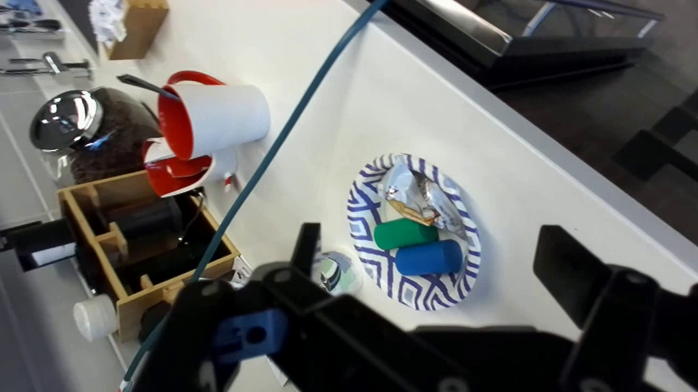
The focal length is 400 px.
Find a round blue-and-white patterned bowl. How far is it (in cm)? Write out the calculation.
Pixel: (425, 292)
Edges: (379, 156), (446, 307)
Apparent span = sqrt((446 - 379)**2 + (307 - 156)**2) = 165 px
Real span ~ 14.9 cm
Distance = focal length * real span / apparent span = 400 * 14.9 / 165 = 36.1 cm
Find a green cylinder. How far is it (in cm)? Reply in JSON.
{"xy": [401, 233], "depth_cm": 38.7}
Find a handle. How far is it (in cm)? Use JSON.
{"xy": [185, 75], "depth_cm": 53.7}
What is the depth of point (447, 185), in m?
0.323
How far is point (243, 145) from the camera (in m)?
0.598
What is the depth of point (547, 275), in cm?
15.1
